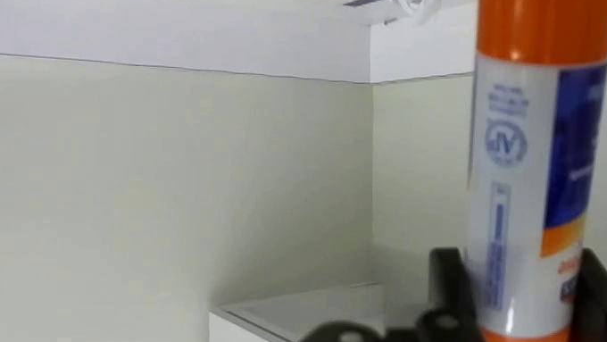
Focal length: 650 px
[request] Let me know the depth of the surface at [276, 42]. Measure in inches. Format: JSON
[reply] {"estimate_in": 40.7}
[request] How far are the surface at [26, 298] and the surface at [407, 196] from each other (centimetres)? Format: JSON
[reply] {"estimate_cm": 57.3}
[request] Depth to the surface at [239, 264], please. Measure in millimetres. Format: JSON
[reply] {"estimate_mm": 1034}
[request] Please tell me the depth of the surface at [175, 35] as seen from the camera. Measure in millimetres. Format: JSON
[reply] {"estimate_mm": 948}
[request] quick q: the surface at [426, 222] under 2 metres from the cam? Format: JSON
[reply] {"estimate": true}
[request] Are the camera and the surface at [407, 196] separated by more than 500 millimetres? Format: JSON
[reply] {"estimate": true}
